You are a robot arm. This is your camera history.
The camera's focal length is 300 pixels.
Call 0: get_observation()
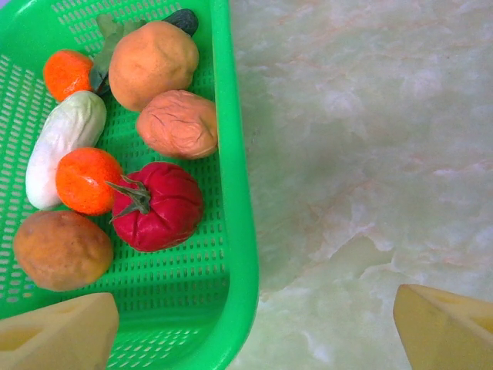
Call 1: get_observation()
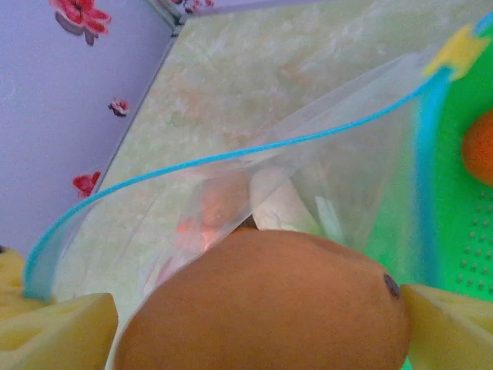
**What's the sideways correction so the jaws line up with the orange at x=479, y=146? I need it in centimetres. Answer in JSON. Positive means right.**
{"right_cm": 16.4}

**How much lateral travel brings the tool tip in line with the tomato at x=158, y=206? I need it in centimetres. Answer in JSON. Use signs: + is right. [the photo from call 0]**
{"right_cm": -6.8}

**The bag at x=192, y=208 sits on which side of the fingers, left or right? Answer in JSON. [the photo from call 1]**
{"value": "left"}

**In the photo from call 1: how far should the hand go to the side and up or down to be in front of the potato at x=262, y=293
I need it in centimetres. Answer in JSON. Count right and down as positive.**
{"right_cm": 0.2, "down_cm": -1.1}

